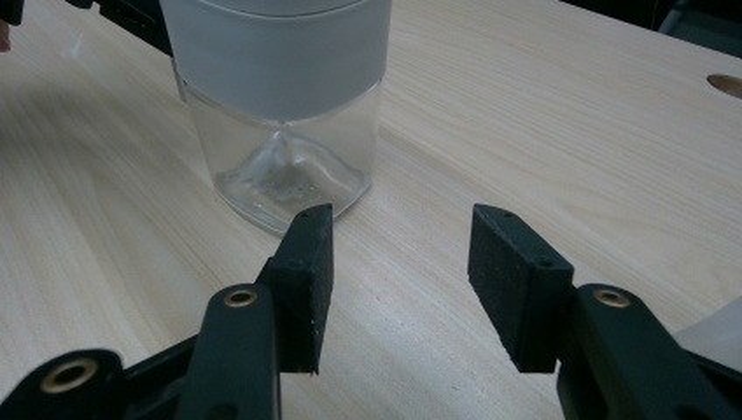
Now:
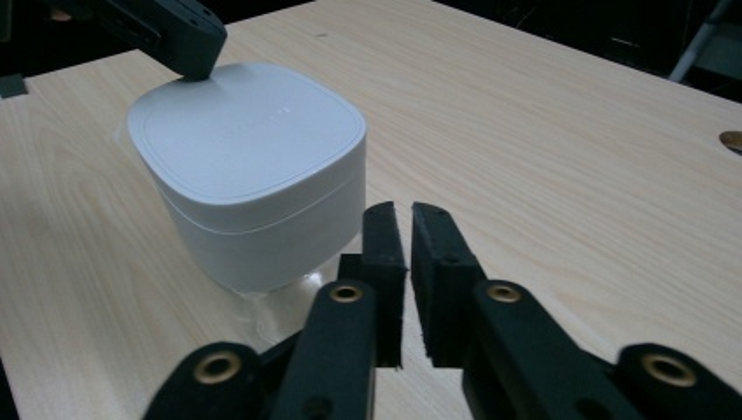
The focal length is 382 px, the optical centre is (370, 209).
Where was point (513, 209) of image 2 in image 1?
[513, 130]
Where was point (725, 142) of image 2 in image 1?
[712, 83]
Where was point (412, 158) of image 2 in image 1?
[405, 84]
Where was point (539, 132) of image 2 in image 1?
[533, 67]
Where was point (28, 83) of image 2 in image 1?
out of view
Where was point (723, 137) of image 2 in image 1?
[710, 79]
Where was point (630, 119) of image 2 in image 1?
[621, 61]
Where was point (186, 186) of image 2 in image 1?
out of view
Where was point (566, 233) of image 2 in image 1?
[567, 153]
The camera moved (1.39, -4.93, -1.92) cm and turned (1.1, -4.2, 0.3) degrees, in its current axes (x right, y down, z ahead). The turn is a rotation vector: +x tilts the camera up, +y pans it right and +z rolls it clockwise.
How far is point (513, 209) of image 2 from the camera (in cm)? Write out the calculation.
In image 1: (513, 130)
Lens distortion: small
Corrected for the turn = (513, 130) rotated by (-1.1, 4.2, -0.3) degrees = (545, 134)
Parallax in y = 134 - 209 = -75 px
Pixels from centre = 134 - 209 = -75 px
Depth = (focal length · move down - pixels from centre · move ahead) / parallax = (382 · (-4.93) - (-75) · (-1.92)) / (-75) = (-1883.26 - 144) / (-75) = -2027.26 / (-75) = 27.0 cm
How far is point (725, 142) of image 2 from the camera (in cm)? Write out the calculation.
In image 1: (712, 83)
Lens distortion: small
Corrected for the turn = (712, 83) rotated by (-1.1, 4.2, -0.3) degrees = (763, 80)
Parallax in y = 80 - 142 = -62 px
Pixels from centre = 80 - 209 = -129 px
Depth = (focal length · move down - pixels from centre · move ahead) / parallax = (382 · (-4.93) - (-129) · (-1.92)) / (-62) = (-1883.26 - 247.68) / (-62) = -2130.94 / (-62) = 34.4 cm
